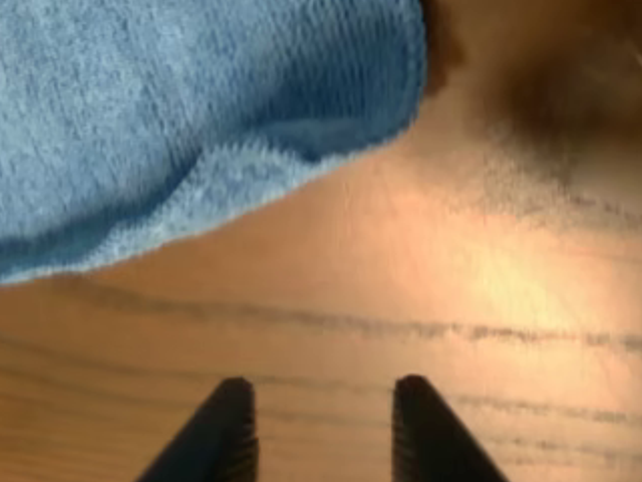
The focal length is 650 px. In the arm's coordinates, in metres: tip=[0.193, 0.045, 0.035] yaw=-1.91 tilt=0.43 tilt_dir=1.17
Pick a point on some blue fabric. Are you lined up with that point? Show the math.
Blue fabric: pixel (49, 37)
Spot straight below the gripper: (418, 267)
Offset right in the picture ~ -0.090 m
Offset up in the picture ~ 0.042 m
Picture right, in the arm's axes = (cos(yaw), sin(yaw)) = (cos(-1.91), sin(-1.91)) = (-0.333, -0.943)
Picture up, in the arm's axes = (-sin(yaw), cos(yaw)) = (0.943, -0.333)
Move = offset right * picture right + offset up * picture up = -0.090 * (-0.333, -0.943) + 0.042 * (0.943, -0.333) = (0.070, 0.071) m
Target = tip + move = (0.193, 0.045) + (0.070, 0.071) = (0.263, 0.116) m
Length of the move = sqrt(0.070**2 + 0.071**2) = 0.100 m
Lined up (within 0.02 m)? 0.100 >= 0.02, so no
